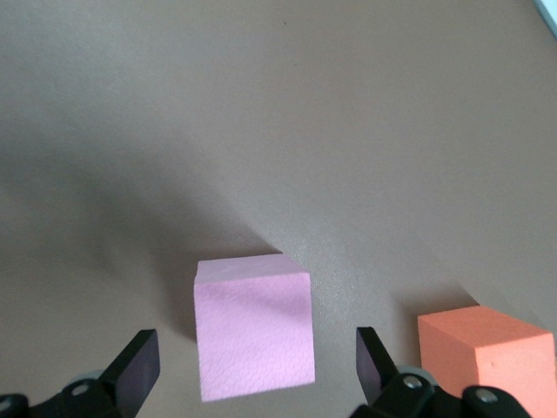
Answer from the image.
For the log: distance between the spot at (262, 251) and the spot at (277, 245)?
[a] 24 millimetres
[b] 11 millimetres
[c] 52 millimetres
b
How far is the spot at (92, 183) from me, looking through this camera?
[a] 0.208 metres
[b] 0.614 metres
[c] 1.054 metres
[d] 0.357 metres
a
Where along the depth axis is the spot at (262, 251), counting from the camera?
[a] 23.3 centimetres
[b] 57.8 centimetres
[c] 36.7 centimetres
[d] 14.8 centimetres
a
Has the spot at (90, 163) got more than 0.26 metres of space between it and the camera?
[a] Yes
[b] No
b
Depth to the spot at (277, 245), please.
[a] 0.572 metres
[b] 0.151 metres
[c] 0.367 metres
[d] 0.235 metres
d
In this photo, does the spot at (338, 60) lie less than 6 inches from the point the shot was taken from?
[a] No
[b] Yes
a
